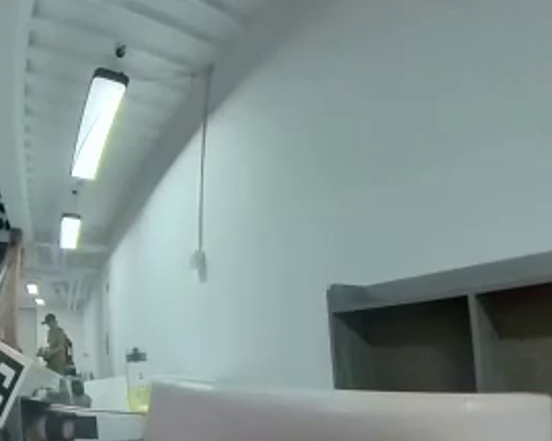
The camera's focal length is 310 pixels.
**Is pixel [134, 130] more than 100cm from where the picture was taken?**
yes

**Is pixel [113, 290] more than 500cm from where the picture was taken?**
no

**Is pixel [292, 376] more than 200cm from where the picture was taken?**
no

**Is pixel [524, 296] more than 20cm from where the picture was taken?**
yes

**Is pixel [442, 134] more than 40cm from where the picture was taken?**
yes

**Is pixel [392, 249] more than 200cm from where the picture was taken?**
no

**I'd like the distance from the camera to pixel [530, 325]. Answer in a sentence.**
Pixel [530, 325] sits about 40.6cm away.

